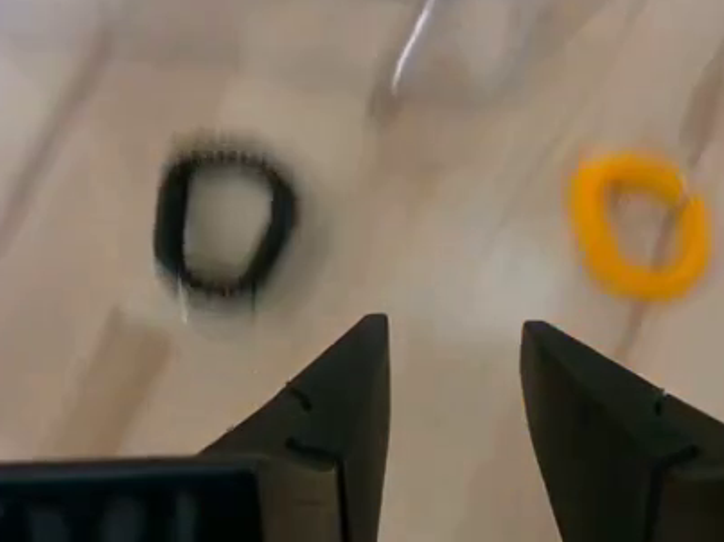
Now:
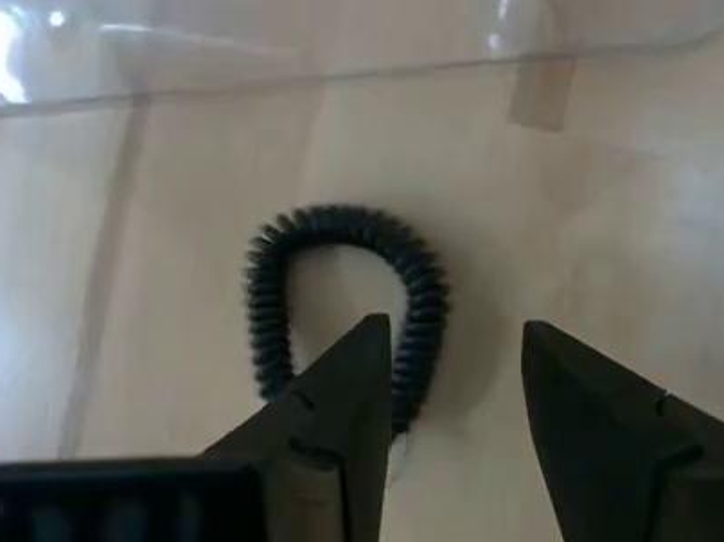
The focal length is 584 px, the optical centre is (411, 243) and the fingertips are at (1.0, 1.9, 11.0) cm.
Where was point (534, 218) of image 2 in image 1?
[364, 186]
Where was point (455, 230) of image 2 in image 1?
[311, 182]
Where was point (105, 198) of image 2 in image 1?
[49, 117]
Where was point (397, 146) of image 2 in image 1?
[287, 121]
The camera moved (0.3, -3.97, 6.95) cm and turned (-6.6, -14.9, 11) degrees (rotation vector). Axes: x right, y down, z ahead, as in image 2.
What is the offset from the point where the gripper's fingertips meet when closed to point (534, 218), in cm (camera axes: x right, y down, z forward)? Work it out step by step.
Match in image 1: (364, 186)
Lens distortion: small
With the camera's turn undone = (364, 186) rotated by (6.6, 14.9, -11) degrees = (500, 112)
Disparity in y = 112 − 218 = -106 px
Pixels from centre = 112 − 243 = -131 px
Depth = (focal length × move down − pixels from centre × move ahead) ÷ disparity = (584 × (-3.97) − (-131) × 6.95) ÷ (-106) = (-2318.48 − (-910.45)) ÷ (-106) = -1408.03 ÷ (-106) = 13.3 cm
Right of the camera = (x − centre x) × depth ÷ focal length = (534 − 411) × 13.3 ÷ 584 = 2.8 cm
Down from the camera = (y − centre y) × depth ÷ focal length = (218 − 243) × 13.3 ÷ 584 = -0.6 cm
From the fingertips = (right, down, depth) − fingertips = (2.8, -0.6, 13.3) − (1.0, 1.9, 11.0) = (1.8, -2.5, 2.3) cm
If I closed now, would that point be between the fingertips? no
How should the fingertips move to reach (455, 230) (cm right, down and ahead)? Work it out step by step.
Match in image 1: (311, 182)
Lens distortion: small
With the camera's turn undone = (311, 182) rotated by (6.6, 14.9, -11) degrees = (446, 120)
Disparity in y = 120 − 230 = -110 px
Pixels from centre = 120 − 243 = -123 px
Depth = (focal length × move down − pixels from centre × move ahead) ÷ disparity = (584 × (-3.97) − (-123) × 6.95) ÷ (-110) = (-2318.48 − (-854.85)) ÷ (-110) = -1463.63 ÷ (-110) = 13.3 cm
Right of the camera = (x − centre x) × depth ÷ focal length = (455 − 411) × 13.3 ÷ 584 = 1.0 cm
Down from the camera = (y − centre y) × depth ÷ focal length = (230 − 243) × 13.3 ÷ 584 = -0.3 cm
From the fingertips = (right, down, depth) − fingertips = (1.0, -0.3, 13.3) − (1.0, 1.9, 11.0) = (0.0, -2.2, 2.3) cm
If I closed now, would that point be between the fingertips? no
